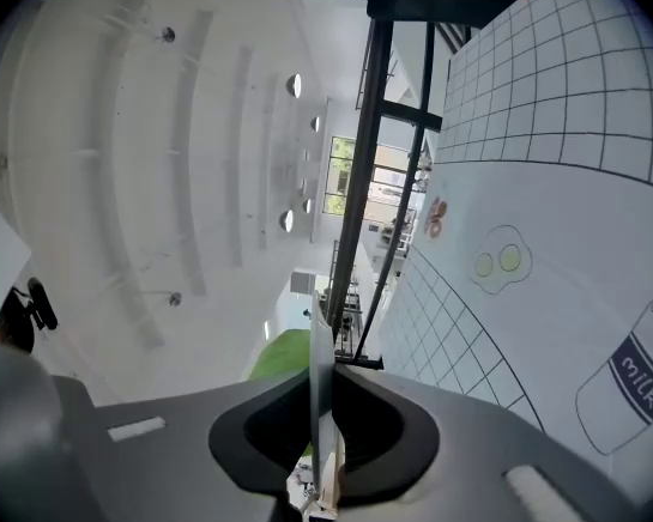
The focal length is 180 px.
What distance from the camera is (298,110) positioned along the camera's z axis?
4.693m

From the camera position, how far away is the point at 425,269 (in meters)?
0.525

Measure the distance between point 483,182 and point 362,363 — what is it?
116.1 cm

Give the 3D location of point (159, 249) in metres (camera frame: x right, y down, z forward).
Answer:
(-2.503, -0.214, 2.185)

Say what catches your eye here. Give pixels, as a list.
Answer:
- plate [320,359]
- green vegetable [285,357]
- milk carton [652,364]

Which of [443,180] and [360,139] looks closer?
[443,180]

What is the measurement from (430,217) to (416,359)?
1.477 feet

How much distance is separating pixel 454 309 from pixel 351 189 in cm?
55.9

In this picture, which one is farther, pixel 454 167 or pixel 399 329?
pixel 399 329

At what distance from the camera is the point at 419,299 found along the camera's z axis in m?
0.528

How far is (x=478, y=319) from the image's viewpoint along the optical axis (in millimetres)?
283

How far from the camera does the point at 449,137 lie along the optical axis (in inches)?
17.41

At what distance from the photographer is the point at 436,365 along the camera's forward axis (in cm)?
36.8

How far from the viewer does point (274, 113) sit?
4.031 meters

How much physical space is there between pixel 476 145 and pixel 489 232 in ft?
0.764

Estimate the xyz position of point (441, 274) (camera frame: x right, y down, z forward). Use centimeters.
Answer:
(31.0, 3.4, 43.9)

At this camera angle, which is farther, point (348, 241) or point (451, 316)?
point (348, 241)

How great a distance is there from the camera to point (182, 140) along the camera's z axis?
2.185 meters
